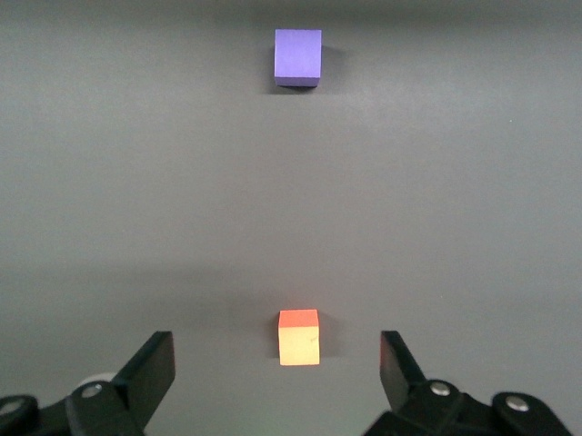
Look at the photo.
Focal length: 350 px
For a two-finger grasp, how wide is the cube? Report lengths in inches. 2.4 inches.
What depth does the camera see the cube at? Report lengths in inches. 20.9 inches.
